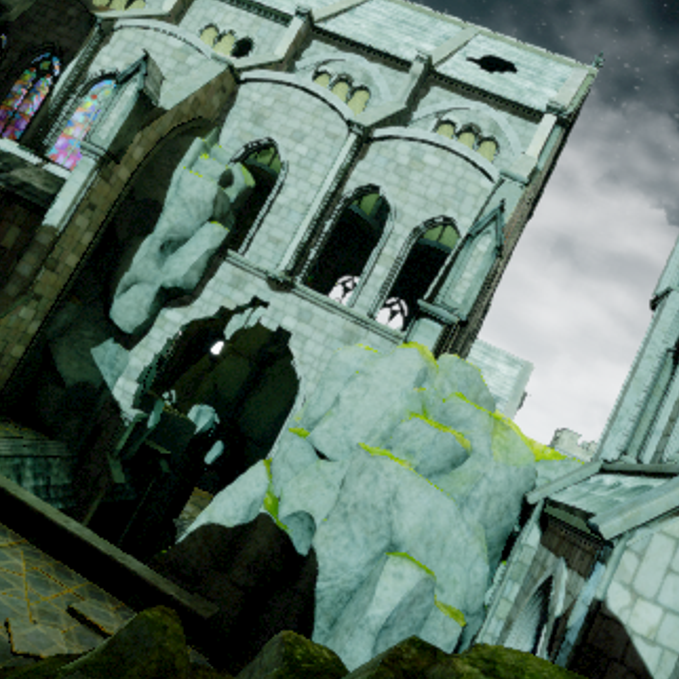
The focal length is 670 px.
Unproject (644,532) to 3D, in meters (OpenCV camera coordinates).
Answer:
(3.62, 2.26, 8.20)

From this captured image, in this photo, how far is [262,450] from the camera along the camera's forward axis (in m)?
36.2

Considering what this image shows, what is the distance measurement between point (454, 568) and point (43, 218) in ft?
53.0

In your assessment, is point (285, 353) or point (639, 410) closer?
point (639, 410)

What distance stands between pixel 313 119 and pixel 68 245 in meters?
10.0

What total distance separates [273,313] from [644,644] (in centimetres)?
1729

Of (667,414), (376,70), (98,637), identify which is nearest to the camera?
(667,414)

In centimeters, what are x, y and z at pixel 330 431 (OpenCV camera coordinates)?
(-24, 222, 1710)

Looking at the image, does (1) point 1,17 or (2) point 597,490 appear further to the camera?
(1) point 1,17

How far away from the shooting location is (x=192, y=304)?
79.2ft

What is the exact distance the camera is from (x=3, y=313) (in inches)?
780

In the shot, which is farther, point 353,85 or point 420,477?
point 353,85

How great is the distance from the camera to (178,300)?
2423cm

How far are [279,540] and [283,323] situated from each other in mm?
8956

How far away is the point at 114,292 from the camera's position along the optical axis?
23.3 m

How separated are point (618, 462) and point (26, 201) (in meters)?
18.7

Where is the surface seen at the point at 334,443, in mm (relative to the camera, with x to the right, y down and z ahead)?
(-133, 2517, 16970)

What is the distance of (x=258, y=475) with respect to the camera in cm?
1739

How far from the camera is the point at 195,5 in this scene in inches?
1198

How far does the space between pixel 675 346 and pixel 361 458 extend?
23.8ft

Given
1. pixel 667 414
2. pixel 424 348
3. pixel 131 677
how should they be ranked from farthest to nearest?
pixel 424 348, pixel 667 414, pixel 131 677

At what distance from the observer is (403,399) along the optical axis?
16747 millimetres

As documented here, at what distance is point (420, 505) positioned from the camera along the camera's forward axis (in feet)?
48.1
